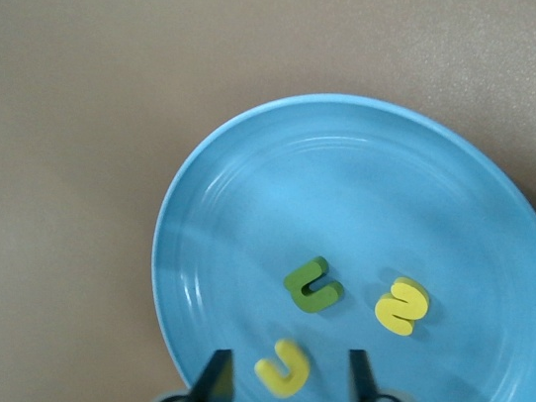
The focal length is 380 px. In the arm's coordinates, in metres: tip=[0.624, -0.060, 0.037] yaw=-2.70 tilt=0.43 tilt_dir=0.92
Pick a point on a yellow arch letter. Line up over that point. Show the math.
Yellow arch letter: at (298, 371)
Going straight down, the gripper lands at: (319, 327)
Gap right in the picture ≈ -0.011 m
Gap up in the picture ≈ -0.027 m
Picture right, in the arm's axes = (cos(yaw), sin(yaw)) = (cos(-2.70), sin(-2.70)) = (-0.904, -0.427)
Picture up, in the arm's axes = (-sin(yaw), cos(yaw)) = (0.427, -0.904)
Move = gap right * picture right + gap up * picture up = -0.011 * (-0.904, -0.427) + (-0.027) * (0.427, -0.904) = (-0.002, 0.029) m
Target = tip + move = (0.624, -0.060) + (-0.002, 0.029) = (0.622, -0.031) m
Distance to move = sqrt((-0.002)^2 + 0.029^2) = 0.029 m
Already lined up (within 0.02 m)? 0.029 >= 0.02, so no
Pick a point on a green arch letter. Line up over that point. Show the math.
Green arch letter: at (302, 277)
Going straight down, the gripper lands at: (319, 327)
Gap right in the picture ≈ -0.007 m
Gap up in the picture ≈ 0.028 m
Picture right, in the arm's axes = (cos(yaw), sin(yaw)) = (cos(-2.70), sin(-2.70)) = (-0.904, -0.427)
Picture up, in the arm's axes = (-sin(yaw), cos(yaw)) = (0.427, -0.904)
Move = gap right * picture right + gap up * picture up = -0.007 * (-0.904, -0.427) + 0.028 * (0.427, -0.904) = (0.018, -0.022) m
Target = tip + move = (0.624, -0.060) + (0.018, -0.022) = (0.642, -0.082) m
Distance to move = sqrt(0.018^2 + (-0.022)^2) = 0.028 m
Already lined up (within 0.02 m)? 0.028 >= 0.02, so no
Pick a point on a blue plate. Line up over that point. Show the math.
Blue plate: at (339, 180)
Going straight down, the gripper lands at: (319, 327)
Gap right in the picture ≈ 0.010 m
Gap up in the picture ≈ 0.075 m
Picture right, in the arm's axes = (cos(yaw), sin(yaw)) = (cos(-2.70), sin(-2.70)) = (-0.904, -0.427)
Picture up, in the arm's axes = (-sin(yaw), cos(yaw)) = (0.427, -0.904)
Move = gap right * picture right + gap up * picture up = 0.010 * (-0.904, -0.427) + 0.075 * (0.427, -0.904) = (0.023, -0.072) m
Target = tip + move = (0.624, -0.060) + (0.023, -0.072) = (0.647, -0.132) m
Distance to move = sqrt(0.023^2 + (-0.072)^2) = 0.076 m
Already lined up (within 0.02 m)? 0.076 >= 0.02, so no
